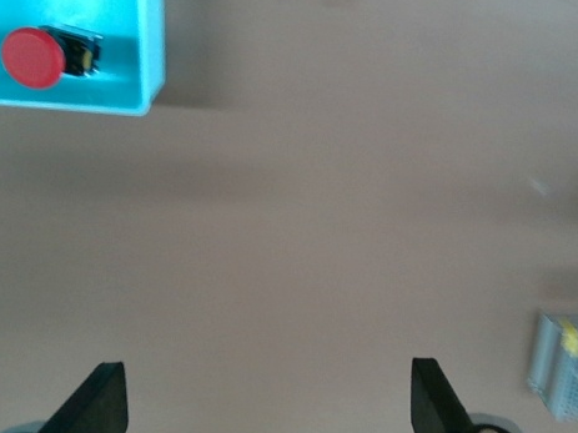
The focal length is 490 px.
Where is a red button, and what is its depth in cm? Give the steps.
Position in the image: (33, 58)
Endpoints: (20, 83), (45, 33)
Size in the image = sqrt((45 - 20)**2 + (83 - 33)**2) = 56 px
Real size ~ 3.7 cm
Distance from the camera = focal length * real size / size in the image = 490 * 3.7 / 56 = 32.4 cm
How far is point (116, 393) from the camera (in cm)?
14.3
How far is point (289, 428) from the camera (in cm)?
52.1
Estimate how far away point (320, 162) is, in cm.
41.5
